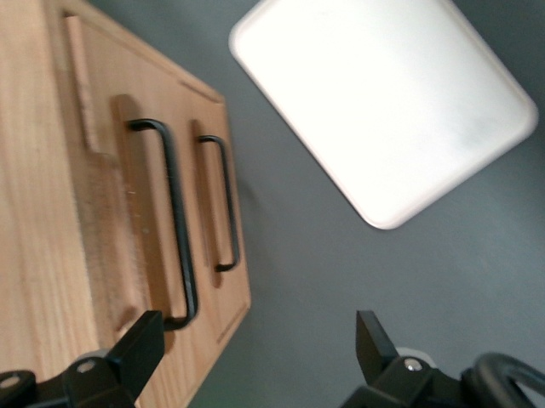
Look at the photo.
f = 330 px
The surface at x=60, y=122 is 34.0 centimetres above the table.
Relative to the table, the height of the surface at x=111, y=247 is 31.6 centimetres.
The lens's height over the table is 51.3 centimetres.
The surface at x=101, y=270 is 32.9 centimetres above the table.
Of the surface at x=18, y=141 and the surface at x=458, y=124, the surface at x=458, y=124 is lower.
